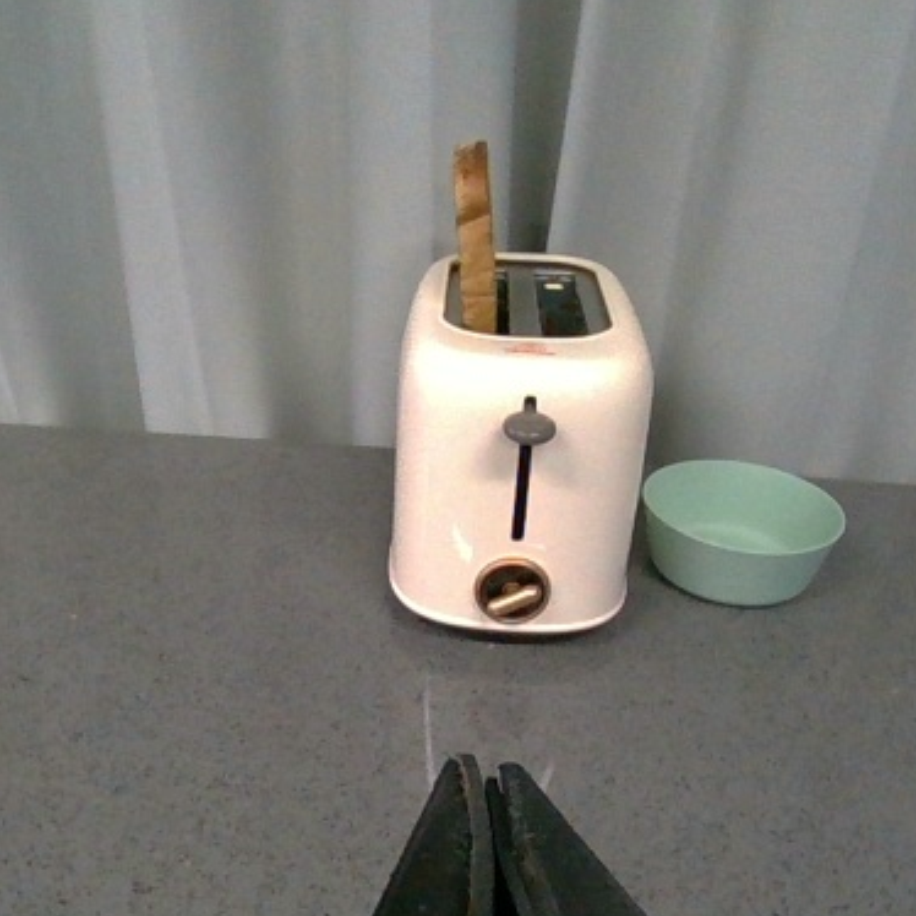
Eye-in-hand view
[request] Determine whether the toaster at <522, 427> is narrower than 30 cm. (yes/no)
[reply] yes
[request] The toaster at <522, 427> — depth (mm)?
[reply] approx. 446 mm
